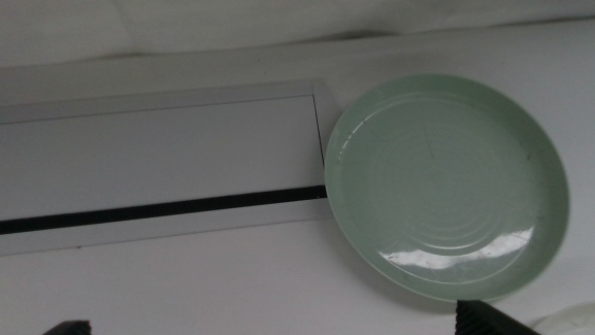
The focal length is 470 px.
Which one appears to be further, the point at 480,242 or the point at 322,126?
the point at 322,126

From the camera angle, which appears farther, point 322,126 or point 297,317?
point 322,126

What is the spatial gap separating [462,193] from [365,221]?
0.266 ft

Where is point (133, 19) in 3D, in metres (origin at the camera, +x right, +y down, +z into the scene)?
(-0.133, -0.121, 0.380)

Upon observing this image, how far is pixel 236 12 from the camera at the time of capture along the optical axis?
0.389m

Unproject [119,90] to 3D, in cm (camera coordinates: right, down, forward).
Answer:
(-15.6, -6.8, 41.0)

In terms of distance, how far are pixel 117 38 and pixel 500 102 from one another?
329 mm

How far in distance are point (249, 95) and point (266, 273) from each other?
0.509 feet

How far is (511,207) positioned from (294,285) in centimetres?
17.9

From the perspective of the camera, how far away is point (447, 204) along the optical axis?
0.368 metres

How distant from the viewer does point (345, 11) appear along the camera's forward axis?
0.408 meters

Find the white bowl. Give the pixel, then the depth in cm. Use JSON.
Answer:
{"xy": [589, 324], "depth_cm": 33.1}

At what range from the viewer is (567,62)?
0.417m

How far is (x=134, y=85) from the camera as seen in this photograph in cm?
41.1

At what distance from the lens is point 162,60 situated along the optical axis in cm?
41.6

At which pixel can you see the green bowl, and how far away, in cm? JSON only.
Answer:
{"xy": [447, 186], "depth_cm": 37.4}

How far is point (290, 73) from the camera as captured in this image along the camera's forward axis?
0.415m

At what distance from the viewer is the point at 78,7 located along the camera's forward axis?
1.173ft
